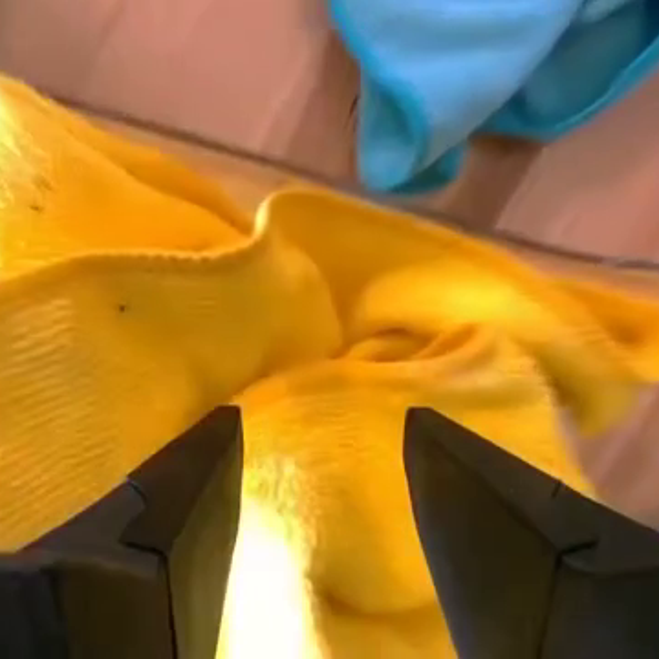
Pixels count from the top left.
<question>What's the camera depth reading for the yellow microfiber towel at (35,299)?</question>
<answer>Approx. 4.1 inches.</answer>
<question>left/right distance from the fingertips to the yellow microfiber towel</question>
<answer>Left 2.1 inches.</answer>
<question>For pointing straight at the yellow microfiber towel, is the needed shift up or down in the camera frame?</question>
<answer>Up.</answer>
